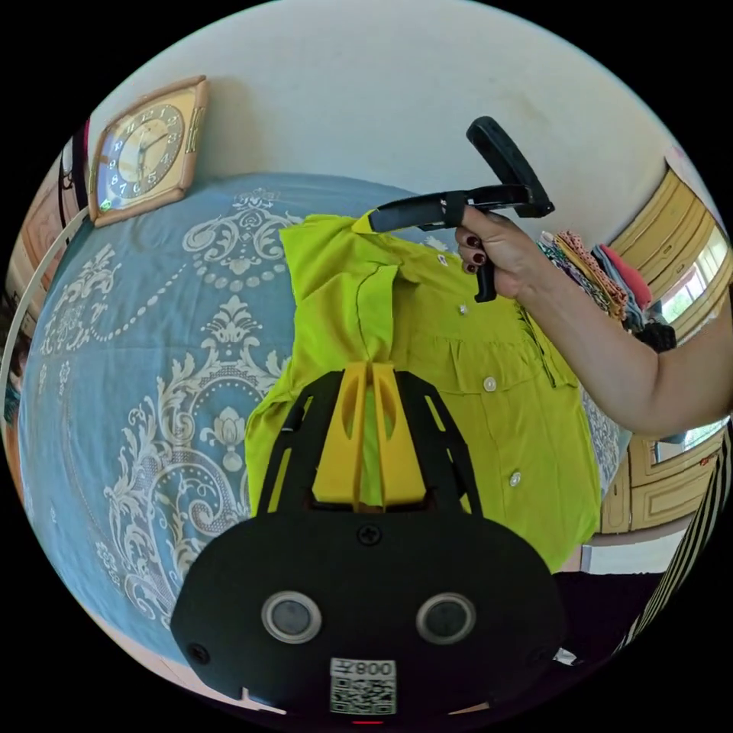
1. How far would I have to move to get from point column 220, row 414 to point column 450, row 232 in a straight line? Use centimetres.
~70.3cm
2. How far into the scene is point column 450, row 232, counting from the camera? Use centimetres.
~53.2cm
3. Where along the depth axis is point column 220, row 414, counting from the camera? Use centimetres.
~20.4cm
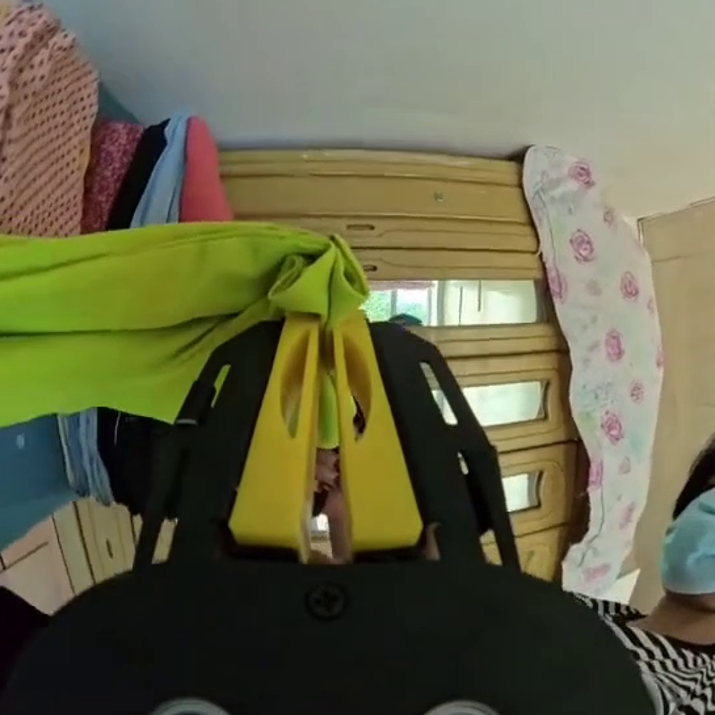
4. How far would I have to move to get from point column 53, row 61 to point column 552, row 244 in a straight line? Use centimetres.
~176.8cm
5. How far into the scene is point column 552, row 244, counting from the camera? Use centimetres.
~146.2cm
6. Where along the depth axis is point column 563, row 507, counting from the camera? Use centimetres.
~156.0cm
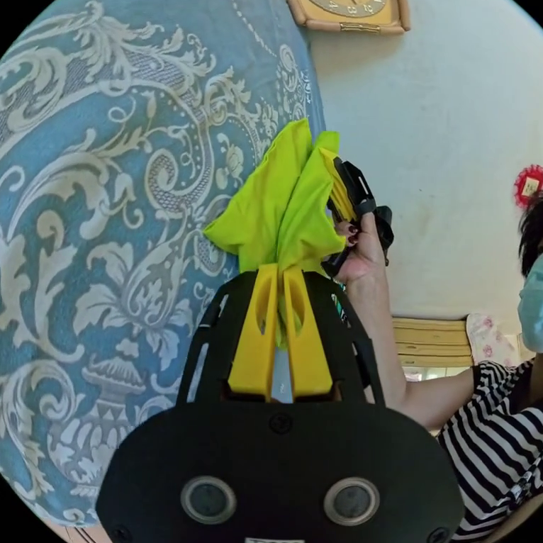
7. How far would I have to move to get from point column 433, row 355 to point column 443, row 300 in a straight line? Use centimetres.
~59.4cm
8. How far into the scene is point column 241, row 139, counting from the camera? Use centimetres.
~20.9cm
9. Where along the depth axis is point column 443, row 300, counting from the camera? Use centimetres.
~146.2cm
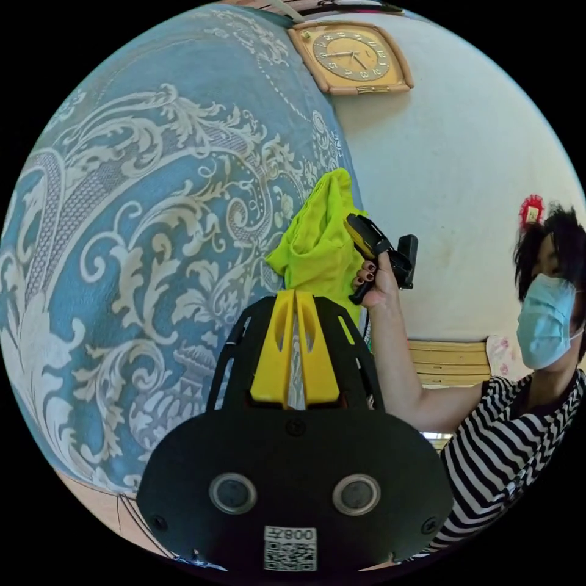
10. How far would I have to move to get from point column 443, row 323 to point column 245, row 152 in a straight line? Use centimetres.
~211.9cm
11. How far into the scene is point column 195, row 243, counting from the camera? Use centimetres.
~11.6cm
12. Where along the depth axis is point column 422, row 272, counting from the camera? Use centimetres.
~105.6cm
